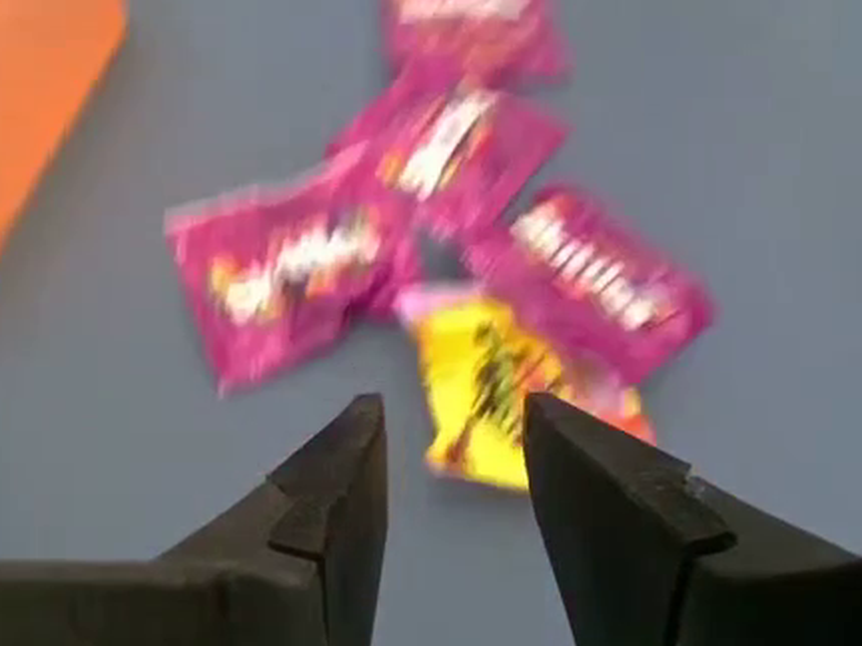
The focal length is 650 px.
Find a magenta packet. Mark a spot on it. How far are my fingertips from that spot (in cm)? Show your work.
Where the fingertips would meet: pixel (449, 430), depth ≈ 11.0 cm
Magenta packet: pixel (595, 290), depth ≈ 22.5 cm
Forward = object depth − fingertip depth = 22.5 − 11.0 = 11.5 cm
Right of the fingertips ≈ 6.1 cm
Down from the fingertips ≈ -2.8 cm
Total distance = √(forward² + right² + down²) = √(11.5² + 6.1² + (-2.8)²) = 13.3 cm
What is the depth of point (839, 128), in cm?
29.0
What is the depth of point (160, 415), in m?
0.20
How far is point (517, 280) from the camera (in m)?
0.22
